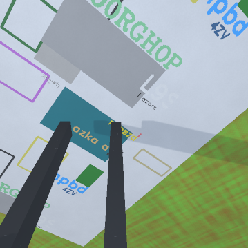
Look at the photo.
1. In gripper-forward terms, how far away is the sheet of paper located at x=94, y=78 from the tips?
1.2 cm
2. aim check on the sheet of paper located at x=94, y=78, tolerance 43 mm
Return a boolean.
True
